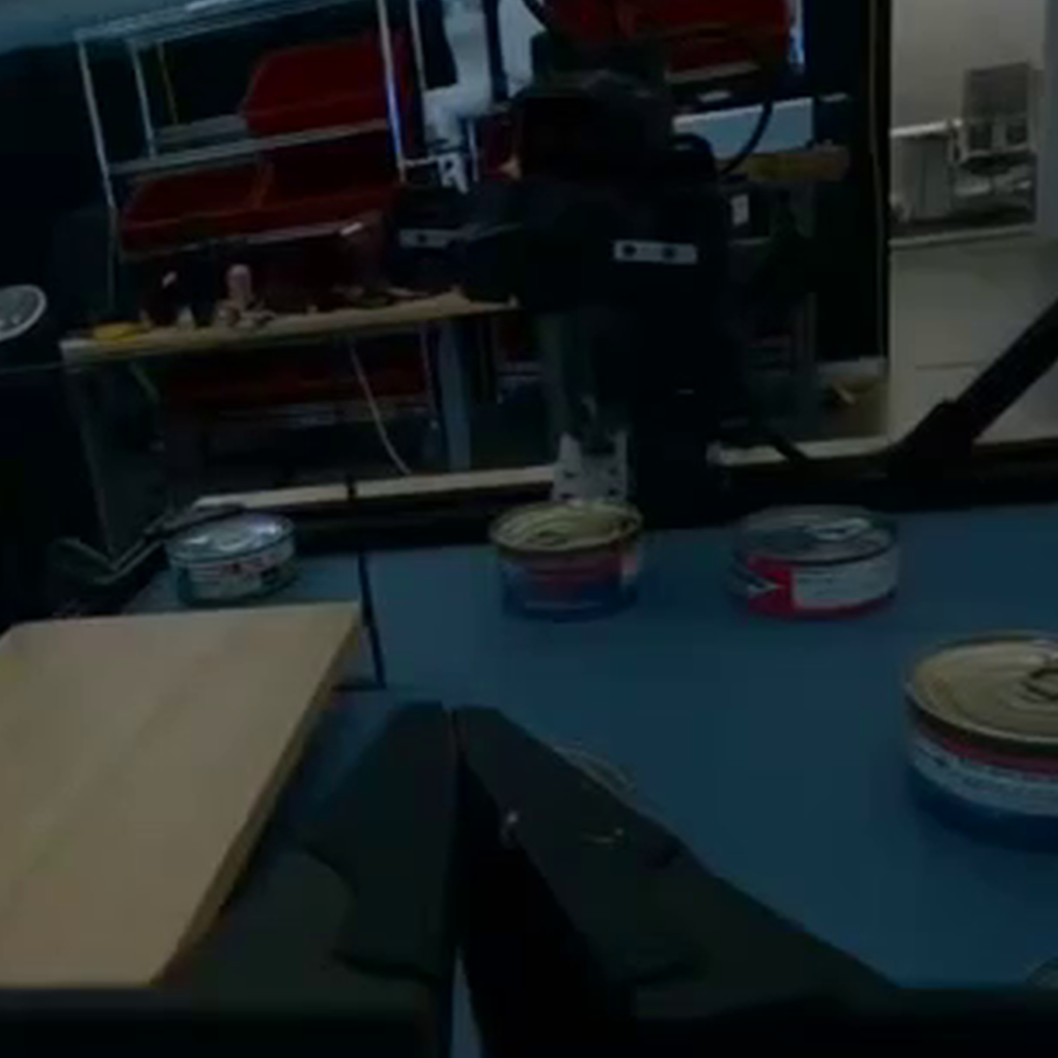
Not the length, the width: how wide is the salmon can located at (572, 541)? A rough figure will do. 3 inches, roughly.
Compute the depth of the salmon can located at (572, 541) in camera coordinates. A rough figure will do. Close to 24 inches.
